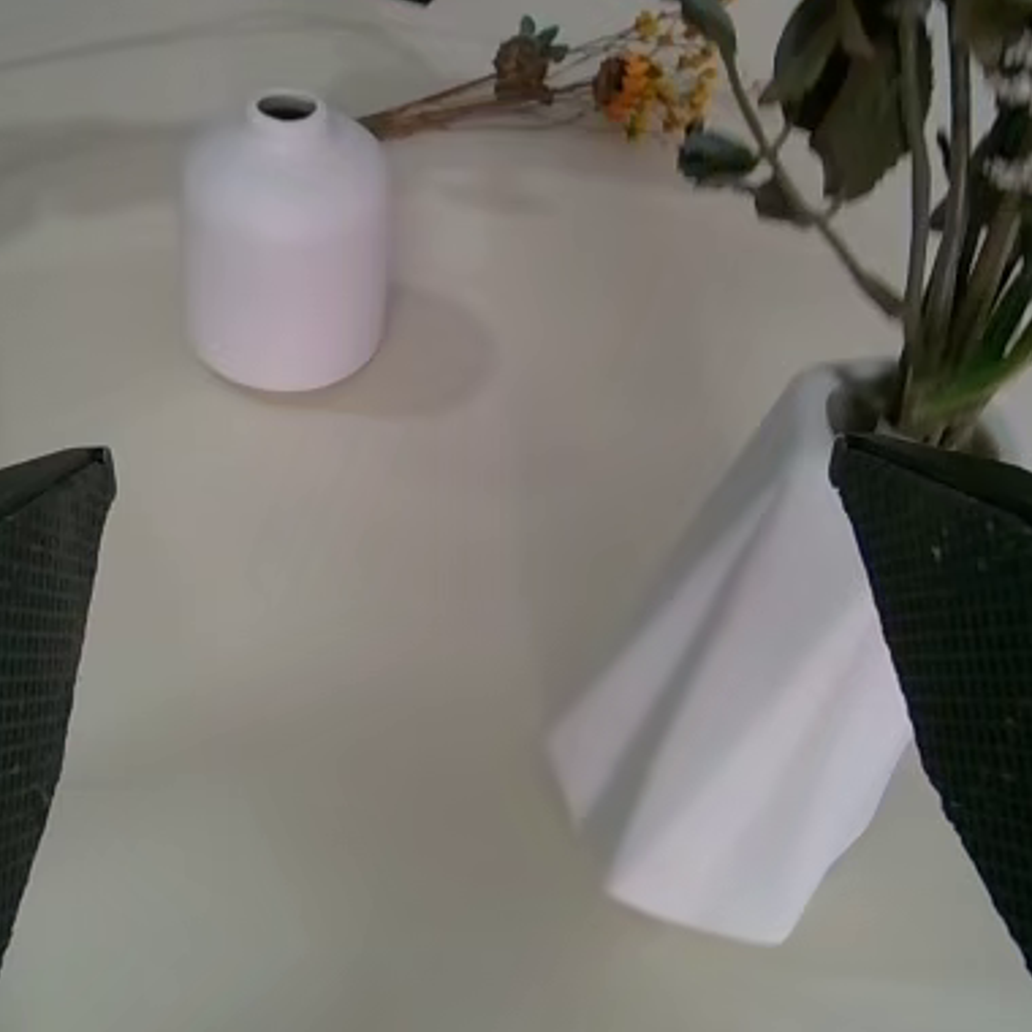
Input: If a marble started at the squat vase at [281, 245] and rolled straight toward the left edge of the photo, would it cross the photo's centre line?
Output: No.
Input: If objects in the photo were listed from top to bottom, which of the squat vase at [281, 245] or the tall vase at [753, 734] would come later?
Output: The tall vase.
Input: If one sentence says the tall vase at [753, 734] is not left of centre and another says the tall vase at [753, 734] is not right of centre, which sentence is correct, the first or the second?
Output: The first.
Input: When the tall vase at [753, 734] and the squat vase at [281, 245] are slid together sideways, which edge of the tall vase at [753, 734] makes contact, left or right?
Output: Left.
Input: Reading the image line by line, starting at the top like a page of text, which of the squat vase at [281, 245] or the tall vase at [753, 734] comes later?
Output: The tall vase.
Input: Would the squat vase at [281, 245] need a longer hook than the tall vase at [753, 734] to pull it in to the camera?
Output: Yes.
